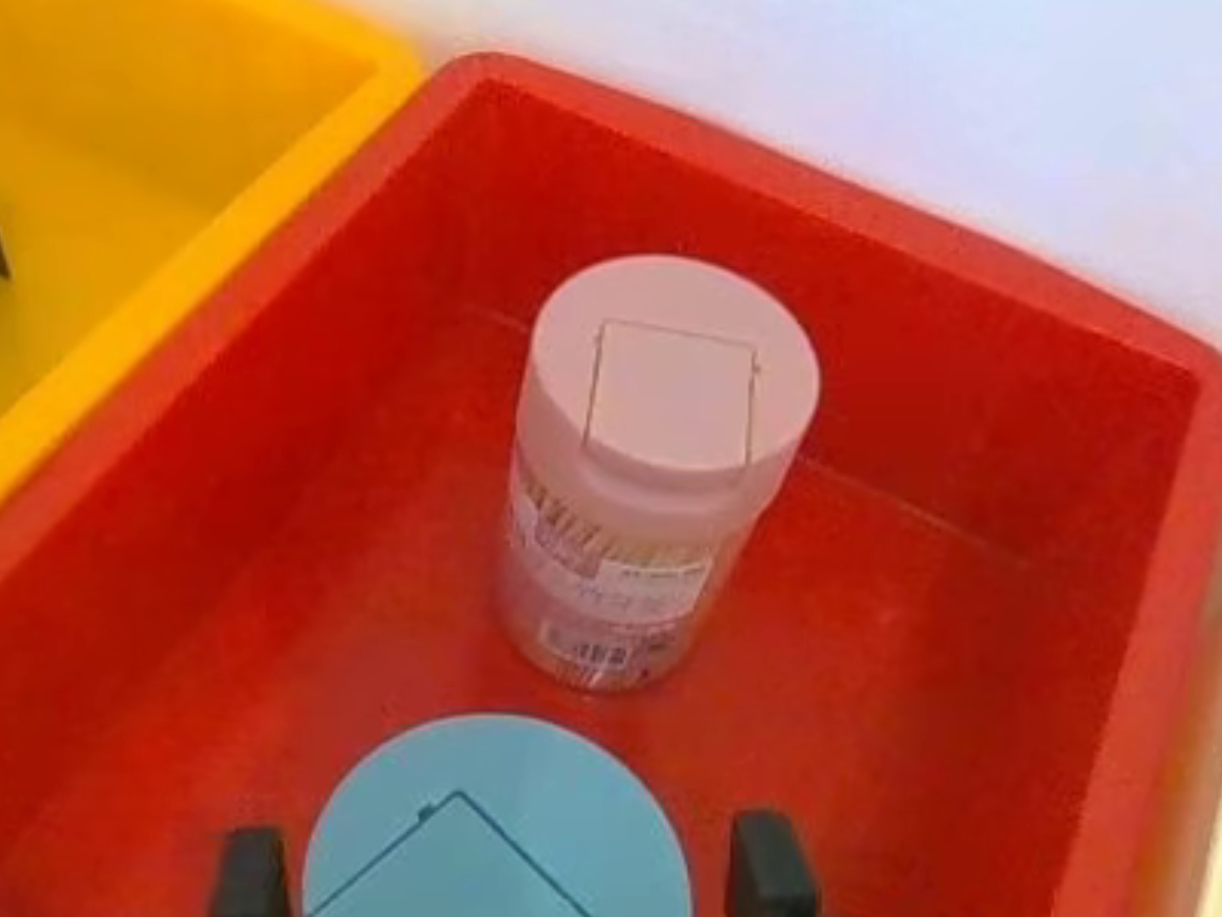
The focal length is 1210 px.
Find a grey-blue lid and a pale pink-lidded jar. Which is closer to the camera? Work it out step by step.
Grey-blue lid: at (499, 894), depth ≈ 15.1 cm
Pale pink-lidded jar: at (670, 383), depth ≈ 20.2 cm
Comparison: 15.1 < 20.2
Closer to the camera: grey-blue lid
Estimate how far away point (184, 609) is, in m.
0.25
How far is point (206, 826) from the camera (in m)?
0.24
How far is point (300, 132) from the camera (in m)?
0.29
